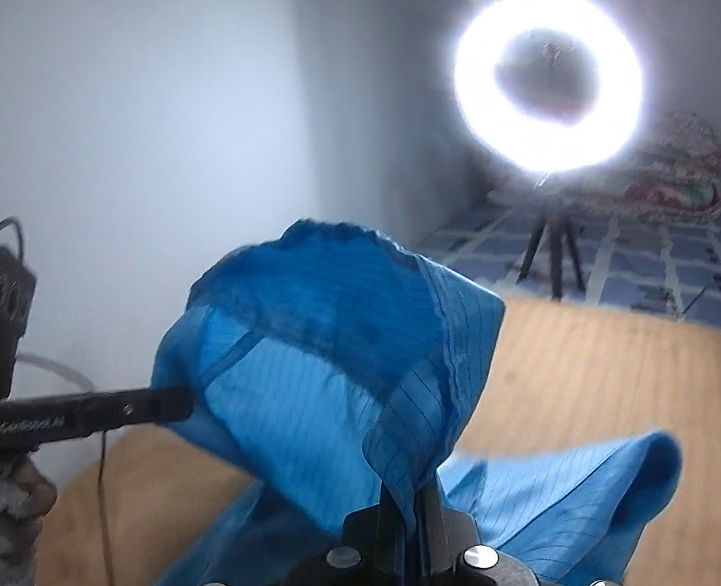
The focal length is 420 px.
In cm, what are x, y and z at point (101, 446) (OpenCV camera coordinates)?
(-36.1, 19.3, 46.3)

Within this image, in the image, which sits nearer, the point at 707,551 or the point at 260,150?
the point at 707,551

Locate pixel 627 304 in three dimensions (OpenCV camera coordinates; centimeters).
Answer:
(42.0, 0.5, 56.3)

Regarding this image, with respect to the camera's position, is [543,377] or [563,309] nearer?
[543,377]

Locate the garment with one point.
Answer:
(330, 356)

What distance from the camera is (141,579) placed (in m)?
0.272

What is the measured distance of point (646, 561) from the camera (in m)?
0.201

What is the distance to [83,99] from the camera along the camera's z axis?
43.7cm

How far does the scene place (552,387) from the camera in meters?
0.401

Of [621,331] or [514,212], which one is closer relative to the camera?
[621,331]

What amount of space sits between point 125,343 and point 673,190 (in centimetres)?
123.9

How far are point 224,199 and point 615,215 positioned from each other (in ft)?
3.066

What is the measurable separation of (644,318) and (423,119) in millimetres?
689

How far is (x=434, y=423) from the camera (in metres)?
0.093

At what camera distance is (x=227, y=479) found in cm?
37.4

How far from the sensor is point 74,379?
497mm

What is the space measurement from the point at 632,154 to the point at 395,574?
1.135 metres

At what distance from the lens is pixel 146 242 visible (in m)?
0.560
